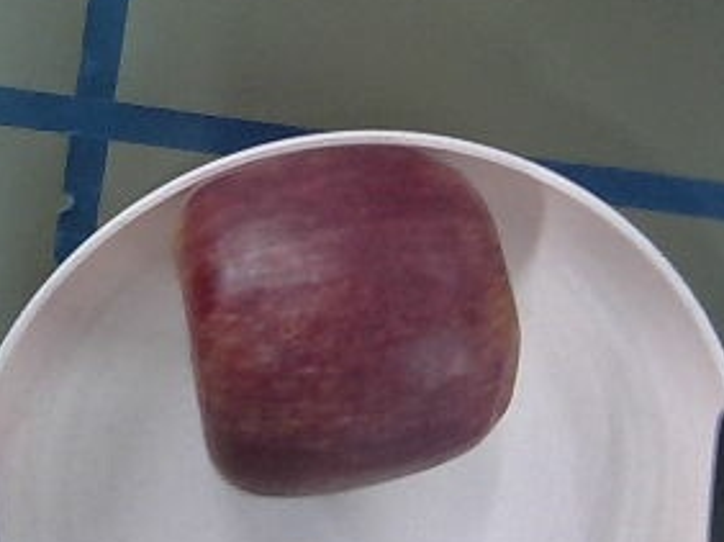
<question>Tell me: the spot at pixel x=278, y=484 or the spot at pixel x=109, y=96, which is nearer the camera?</question>
<answer>The spot at pixel x=278, y=484</answer>
<question>Tell me how far into the scene the spot at pixel x=299, y=437 sits, measured from the camera. (in cm)</question>
<answer>23.6 cm</answer>
<question>More than 70 cm between the camera and the spot at pixel x=388, y=3? Write 1 for yes and 0 for no.</question>
<answer>0</answer>
